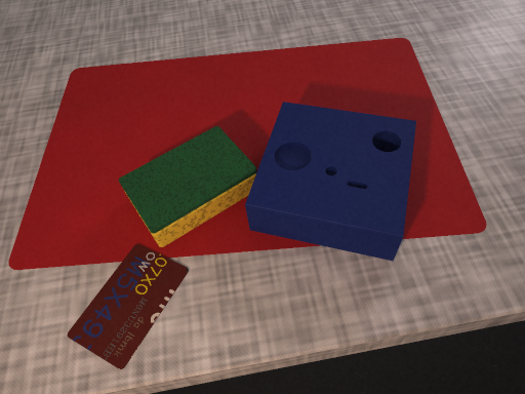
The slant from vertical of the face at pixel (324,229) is 0 degrees.
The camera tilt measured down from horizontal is 55 degrees.
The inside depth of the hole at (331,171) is 0.5 cm.
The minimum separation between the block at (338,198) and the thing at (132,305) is 5.9 cm.
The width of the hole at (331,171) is 0.9 cm.
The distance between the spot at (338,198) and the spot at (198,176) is 11.7 cm.
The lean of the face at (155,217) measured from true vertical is 90 degrees.
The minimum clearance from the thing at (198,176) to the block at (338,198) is 0.4 cm.
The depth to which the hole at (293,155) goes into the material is 0.5 cm.
